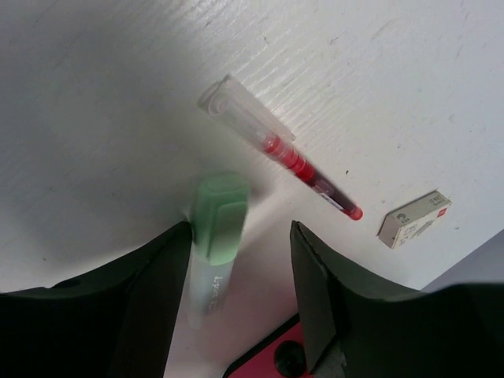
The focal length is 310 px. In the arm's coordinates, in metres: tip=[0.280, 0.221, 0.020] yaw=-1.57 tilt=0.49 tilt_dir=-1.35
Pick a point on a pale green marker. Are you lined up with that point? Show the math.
Pale green marker: at (216, 236)
Going straight down, the gripper lands at: (239, 227)
Gap right in the image ≈ -0.014 m
Gap up in the image ≈ 0.009 m, ignoring height (the point only appears below the landing spot because of the viewpoint)
Image right, in the arm's axes = (cos(yaw), sin(yaw)) = (cos(-1.57), sin(-1.57)) = (0.001, -1.000)
Image up, in the arm's axes = (-sin(yaw), cos(yaw)) = (1.000, 0.001)
Move = gap right × image right + gap up × image up = -0.014 × (0.001, -1.000) + 0.009 × (1.000, 0.001) = (0.009, 0.014) m
Goal = tip + move = (0.280, 0.221) + (0.009, 0.014) = (0.289, 0.235) m
Distance to move = √(0.009² + 0.014²) = 0.017 m
Lined up (within 0.02 m)? 0.017 < 0.02, so yes
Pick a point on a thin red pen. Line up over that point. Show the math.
Thin red pen: at (291, 161)
Going straight down, the gripper lands at: (239, 227)
Gap right in the image ≈ 0.027 m
Gap up in the image ≈ 0.030 m
Image right, in the arm's axes = (cos(yaw), sin(yaw)) = (cos(-1.57), sin(-1.57)) = (0.001, -1.000)
Image up, in the arm's axes = (-sin(yaw), cos(yaw)) = (1.000, 0.001)
Move = gap right × image right + gap up × image up = 0.027 × (0.001, -1.000) + 0.030 × (1.000, 0.001) = (0.030, -0.027) m
Goal = tip + move = (0.280, 0.221) + (0.030, -0.027) = (0.310, 0.194) m
Distance to move = √(0.030² + (-0.027)²) = 0.040 m
Lined up already (within 0.02 m)? 0.040 ≥ 0.02, so no
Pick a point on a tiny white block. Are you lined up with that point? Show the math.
Tiny white block: at (415, 219)
Going straight down, the gripper lands at: (239, 227)
Gap right in the image ≈ 0.148 m
Gap up in the image ≈ -0.066 m, ignoring height (the point only appears above the landing spot because of the viewpoint)
Image right, in the arm's axes = (cos(yaw), sin(yaw)) = (cos(-1.57), sin(-1.57)) = (0.001, -1.000)
Image up, in the arm's axes = (-sin(yaw), cos(yaw)) = (1.000, 0.001)
Move = gap right × image right + gap up × image up = 0.148 × (0.001, -1.000) + (-0.066) × (1.000, 0.001) = (-0.066, -0.148) m
Goal = tip + move = (0.280, 0.221) + (-0.066, -0.148) = (0.214, 0.073) m
Distance to move = √((-0.066)² + (-0.148)²) = 0.162 m
Lined up (within 0.02 m)? 0.162 ≥ 0.02, so no
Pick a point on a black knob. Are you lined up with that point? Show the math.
Black knob: at (283, 358)
Going straight down, the gripper lands at: (239, 227)
Gap right in the image ≈ 0.028 m
Gap up in the image ≈ -0.172 m
Image right, in the arm's axes = (cos(yaw), sin(yaw)) = (cos(-1.57), sin(-1.57)) = (0.001, -1.000)
Image up, in the arm's axes = (-sin(yaw), cos(yaw)) = (1.000, 0.001)
Move = gap right × image right + gap up × image up = 0.028 × (0.001, -1.000) + (-0.172) × (1.000, 0.001) = (-0.172, -0.028) m
Goal = tip + move = (0.280, 0.221) + (-0.172, -0.028) = (0.108, 0.193) m
Distance to move = √((-0.172)² + (-0.028)²) = 0.174 m
Lined up (within 0.02 m)? 0.174 ≥ 0.02, so no
